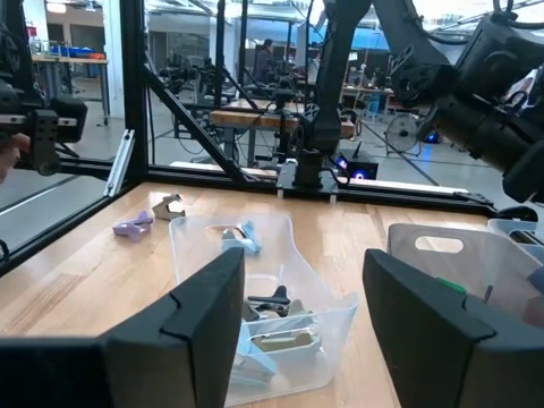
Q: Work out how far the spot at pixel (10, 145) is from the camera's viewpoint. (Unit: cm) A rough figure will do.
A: About 37 centimetres.
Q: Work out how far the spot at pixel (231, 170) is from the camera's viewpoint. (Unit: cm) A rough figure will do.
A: About 77 centimetres.
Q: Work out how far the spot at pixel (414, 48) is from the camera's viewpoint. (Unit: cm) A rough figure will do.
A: About 48 centimetres.
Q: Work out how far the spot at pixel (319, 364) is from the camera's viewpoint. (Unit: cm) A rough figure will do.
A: About 29 centimetres.
